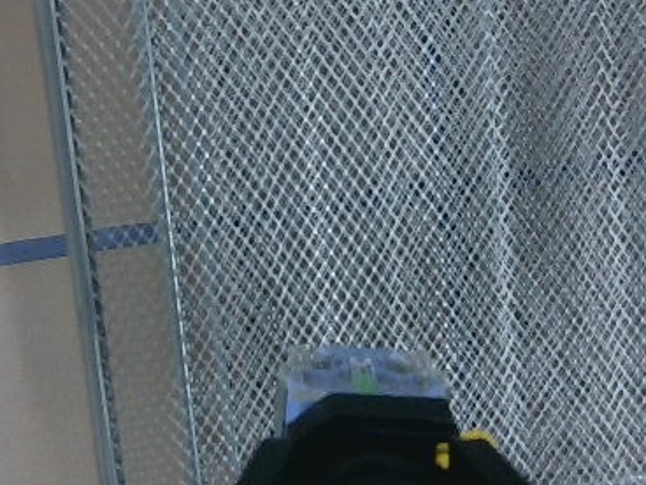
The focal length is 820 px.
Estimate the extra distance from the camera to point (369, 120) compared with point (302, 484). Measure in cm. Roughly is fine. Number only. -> 19
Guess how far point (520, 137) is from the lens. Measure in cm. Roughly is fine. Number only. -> 34
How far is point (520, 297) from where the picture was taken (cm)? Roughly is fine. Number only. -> 36
